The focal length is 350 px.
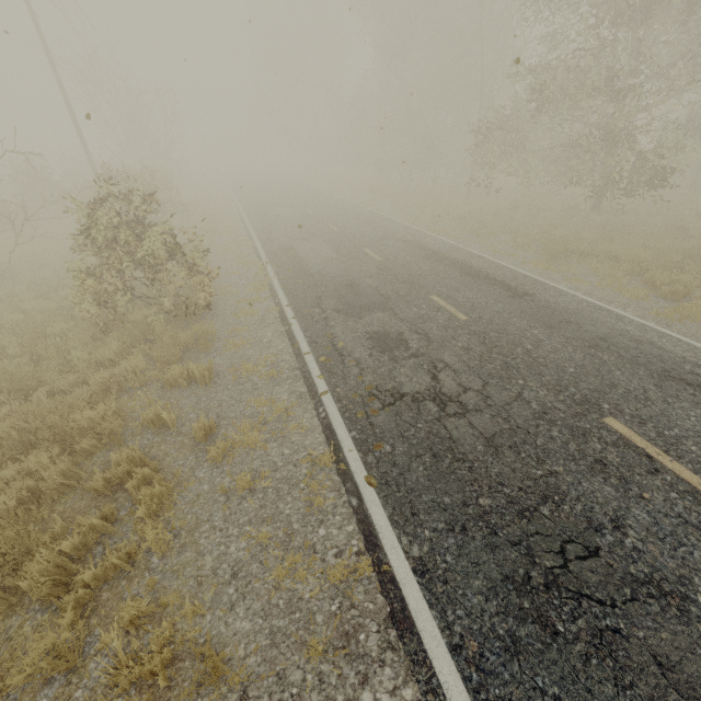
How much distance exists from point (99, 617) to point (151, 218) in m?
15.3

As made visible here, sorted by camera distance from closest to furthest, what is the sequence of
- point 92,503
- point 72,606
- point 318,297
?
point 72,606
point 92,503
point 318,297

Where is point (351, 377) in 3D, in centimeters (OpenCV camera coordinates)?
(1, 49, 635)

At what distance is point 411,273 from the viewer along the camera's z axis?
10680 mm

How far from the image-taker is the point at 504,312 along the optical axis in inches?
321

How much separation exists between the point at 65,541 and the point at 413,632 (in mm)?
3794

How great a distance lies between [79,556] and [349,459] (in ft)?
10.7

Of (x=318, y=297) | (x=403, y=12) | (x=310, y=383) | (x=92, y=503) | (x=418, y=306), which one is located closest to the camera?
(x=92, y=503)

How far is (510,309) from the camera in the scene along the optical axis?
8.29 m

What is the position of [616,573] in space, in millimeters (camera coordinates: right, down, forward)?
(2534, 2126, 3344)

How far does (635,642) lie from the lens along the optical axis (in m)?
2.90

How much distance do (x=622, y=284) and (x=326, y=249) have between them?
31.3 feet

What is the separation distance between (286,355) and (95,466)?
11.9 ft

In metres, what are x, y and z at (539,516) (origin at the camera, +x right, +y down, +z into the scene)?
(2.09, 1.84, 3.88)

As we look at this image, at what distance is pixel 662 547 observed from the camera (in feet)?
11.5

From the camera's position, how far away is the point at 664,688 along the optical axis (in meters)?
2.66

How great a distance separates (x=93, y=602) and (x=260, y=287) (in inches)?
324

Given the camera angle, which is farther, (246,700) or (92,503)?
(92,503)

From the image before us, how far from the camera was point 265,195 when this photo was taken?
27.3 m

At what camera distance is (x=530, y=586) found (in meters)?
3.31
